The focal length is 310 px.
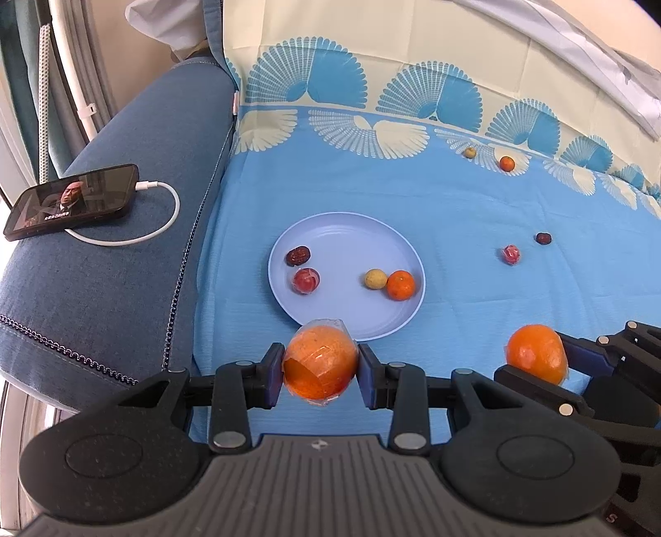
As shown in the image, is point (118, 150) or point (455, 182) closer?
point (118, 150)

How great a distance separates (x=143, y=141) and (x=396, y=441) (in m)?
0.410

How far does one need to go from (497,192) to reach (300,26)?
1.761 ft

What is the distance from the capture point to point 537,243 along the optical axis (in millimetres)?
470

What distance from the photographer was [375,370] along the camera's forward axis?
105 mm

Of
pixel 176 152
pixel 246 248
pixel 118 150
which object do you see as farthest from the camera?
pixel 246 248

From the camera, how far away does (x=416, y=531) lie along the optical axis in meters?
0.036

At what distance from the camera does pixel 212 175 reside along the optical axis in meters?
0.458

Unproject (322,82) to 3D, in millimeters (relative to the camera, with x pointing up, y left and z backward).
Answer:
(420, -2, -574)

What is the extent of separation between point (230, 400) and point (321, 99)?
676 mm

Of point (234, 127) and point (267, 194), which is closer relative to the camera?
point (267, 194)

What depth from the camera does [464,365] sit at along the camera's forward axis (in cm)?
33.6

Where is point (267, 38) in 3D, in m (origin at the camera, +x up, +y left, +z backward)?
(0.489, 0.113, -0.488)

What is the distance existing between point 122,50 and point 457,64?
93.9 cm

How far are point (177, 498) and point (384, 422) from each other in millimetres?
297

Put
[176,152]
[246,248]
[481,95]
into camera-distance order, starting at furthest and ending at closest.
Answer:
[481,95] > [246,248] > [176,152]

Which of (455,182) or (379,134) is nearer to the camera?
(455,182)

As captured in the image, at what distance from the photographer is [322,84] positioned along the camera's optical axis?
577 millimetres

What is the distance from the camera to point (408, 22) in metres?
0.472

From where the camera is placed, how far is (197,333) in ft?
1.068

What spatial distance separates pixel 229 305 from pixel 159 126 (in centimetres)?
26.9

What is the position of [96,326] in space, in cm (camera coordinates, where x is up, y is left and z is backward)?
(-4.1, 18.3, -19.8)

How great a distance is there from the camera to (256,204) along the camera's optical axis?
1.550 feet
